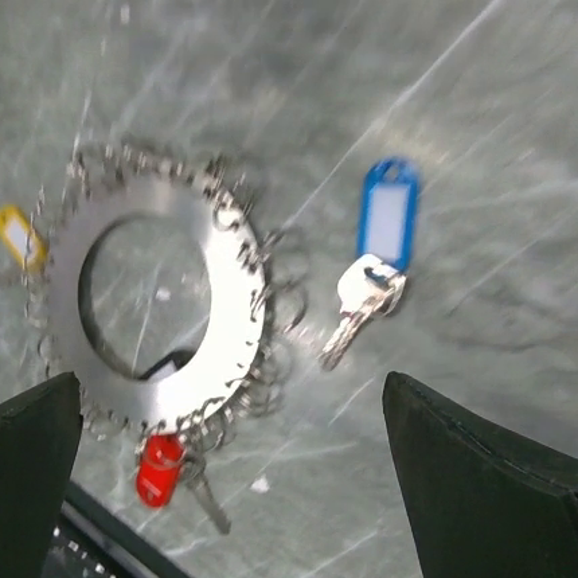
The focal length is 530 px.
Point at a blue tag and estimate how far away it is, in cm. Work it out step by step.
Position in the image: (390, 191)
Edge pixels: (383, 262), (394, 157)
Size in pixels = √((394 − 383)² + (262 − 157)²) = 106 px
Real size ≈ 4.2 cm
Distance = focal length × real size ÷ size in pixels = 530 × 4.2 ÷ 106 = 21.0 cm
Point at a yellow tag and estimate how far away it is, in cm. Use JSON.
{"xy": [14, 227], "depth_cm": 31.7}
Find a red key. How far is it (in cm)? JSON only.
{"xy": [156, 480], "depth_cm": 28.2}
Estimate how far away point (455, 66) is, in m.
0.199
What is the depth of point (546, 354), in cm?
19.5
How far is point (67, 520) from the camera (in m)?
0.330
